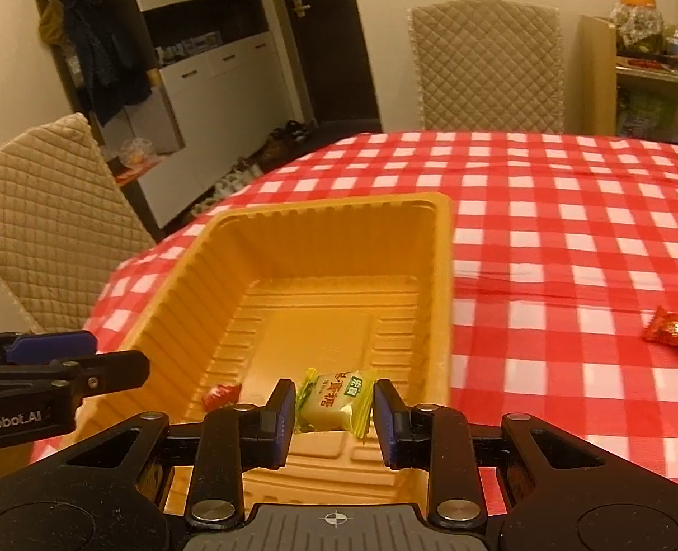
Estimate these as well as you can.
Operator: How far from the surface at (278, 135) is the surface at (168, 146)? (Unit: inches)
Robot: 38.0 inches
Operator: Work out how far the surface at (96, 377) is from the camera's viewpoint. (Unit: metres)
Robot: 0.160 metres
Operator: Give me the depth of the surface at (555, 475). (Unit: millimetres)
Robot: 61 millimetres
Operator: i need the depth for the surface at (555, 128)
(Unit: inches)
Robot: 39.7 inches
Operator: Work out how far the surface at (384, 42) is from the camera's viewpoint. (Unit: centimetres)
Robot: 126.6 centimetres
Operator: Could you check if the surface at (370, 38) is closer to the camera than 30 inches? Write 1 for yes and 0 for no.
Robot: 0
